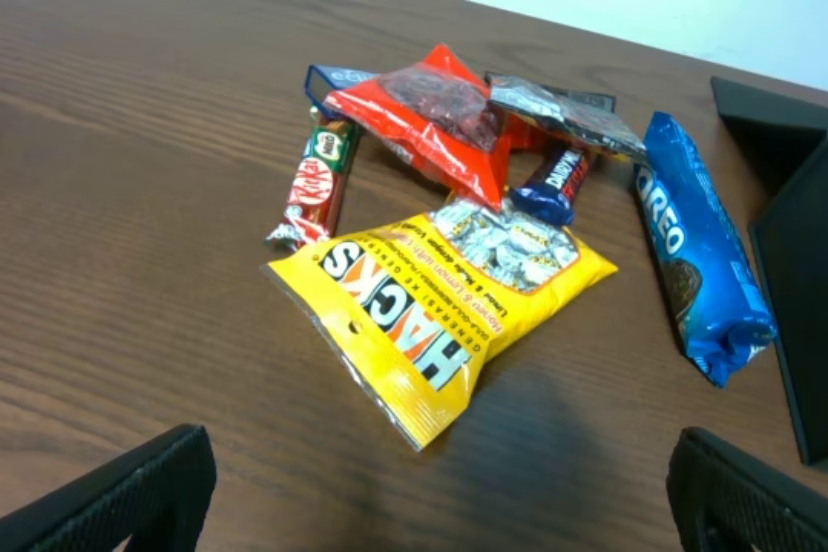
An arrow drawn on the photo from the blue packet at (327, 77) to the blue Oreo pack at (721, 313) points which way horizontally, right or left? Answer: right
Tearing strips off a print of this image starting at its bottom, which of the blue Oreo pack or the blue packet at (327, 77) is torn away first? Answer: the blue Oreo pack
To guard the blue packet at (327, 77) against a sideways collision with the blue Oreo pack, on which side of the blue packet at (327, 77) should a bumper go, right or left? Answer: right
